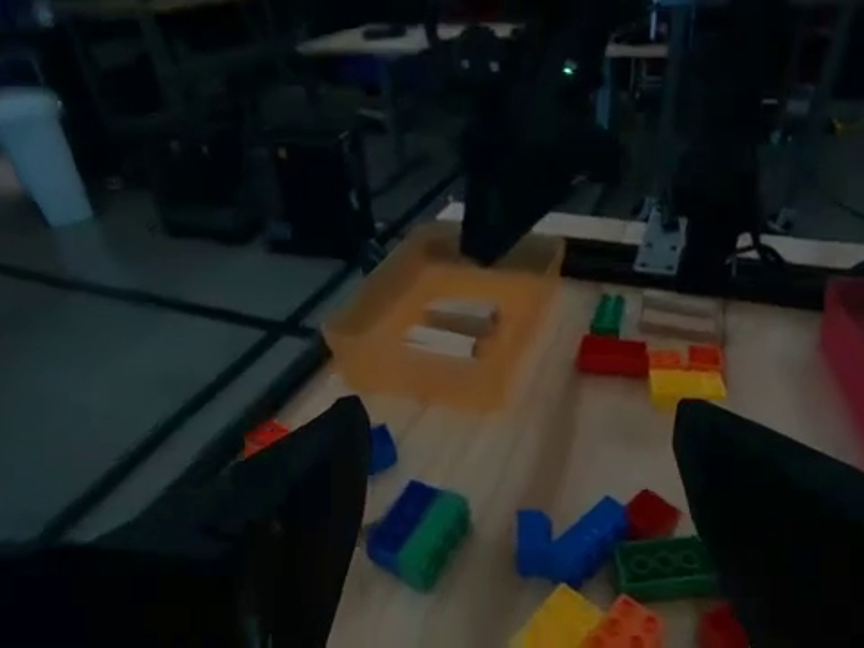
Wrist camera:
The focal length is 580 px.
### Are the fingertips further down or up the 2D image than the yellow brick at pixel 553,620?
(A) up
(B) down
A

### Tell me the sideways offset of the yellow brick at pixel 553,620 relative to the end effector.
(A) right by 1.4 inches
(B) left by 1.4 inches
A

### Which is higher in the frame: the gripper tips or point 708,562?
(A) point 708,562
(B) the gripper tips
B

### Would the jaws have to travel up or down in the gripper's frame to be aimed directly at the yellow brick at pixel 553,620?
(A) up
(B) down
B

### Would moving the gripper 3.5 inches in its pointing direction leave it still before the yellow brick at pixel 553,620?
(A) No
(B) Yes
B

